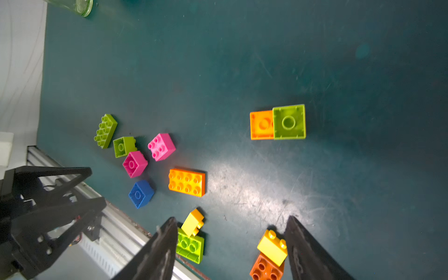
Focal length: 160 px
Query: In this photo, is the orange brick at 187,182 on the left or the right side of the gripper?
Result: left
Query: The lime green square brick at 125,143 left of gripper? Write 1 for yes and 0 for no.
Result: 1
